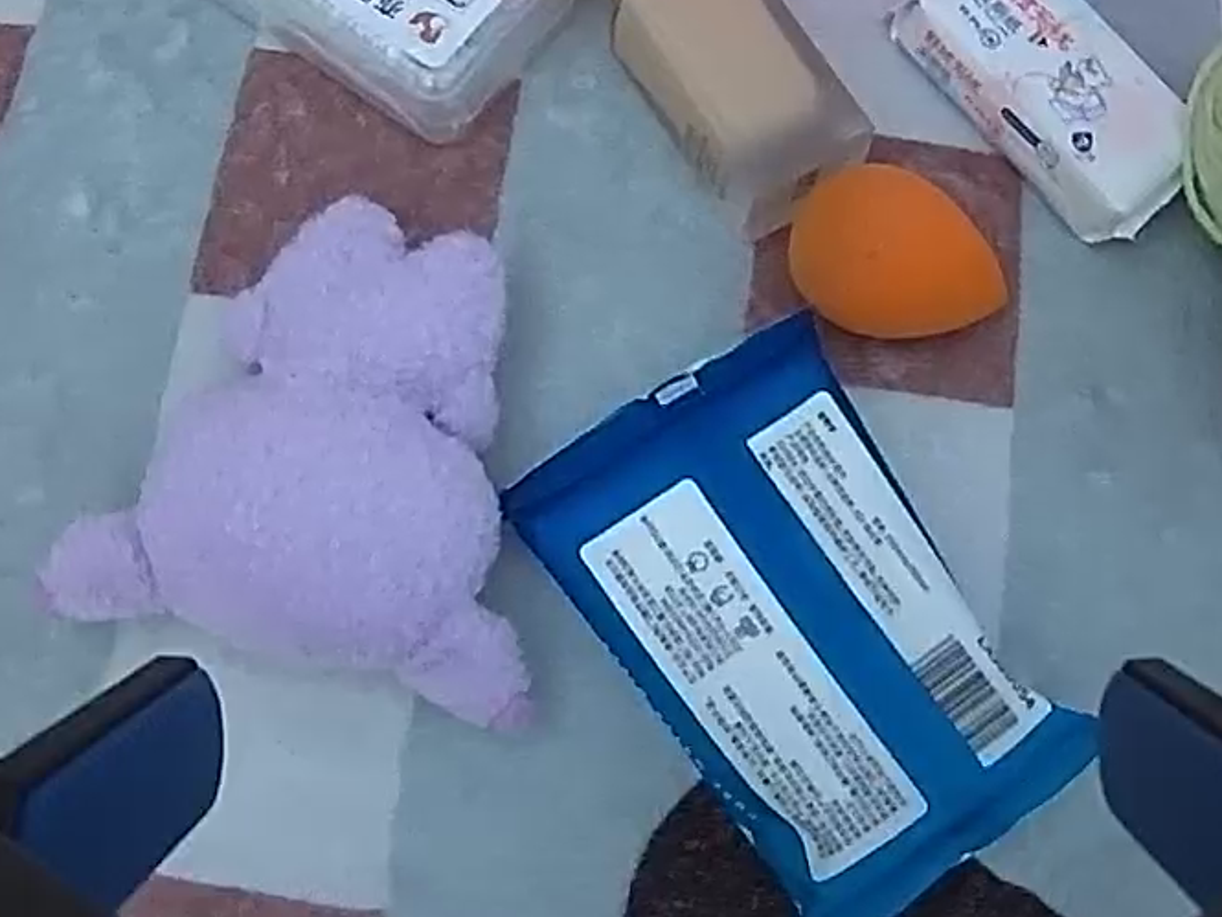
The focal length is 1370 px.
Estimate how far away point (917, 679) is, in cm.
28.3
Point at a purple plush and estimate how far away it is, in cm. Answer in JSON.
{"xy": [342, 480], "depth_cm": 27.4}
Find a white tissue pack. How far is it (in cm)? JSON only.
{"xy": [1040, 89], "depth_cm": 33.5}
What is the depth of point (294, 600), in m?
0.27
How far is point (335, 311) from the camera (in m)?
0.29
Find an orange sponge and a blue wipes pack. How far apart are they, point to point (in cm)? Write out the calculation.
Orange sponge: at (893, 254), depth ≈ 30.8 cm
Blue wipes pack: at (792, 618), depth ≈ 29.1 cm
Difference across the image ≈ 8.3 cm
Depth difference = 30.8 − 29.1 = 1.7 cm
Total distance = √(difference across the image² + depth difference²) = √(8.3² + 1.7²) = 8.5 cm
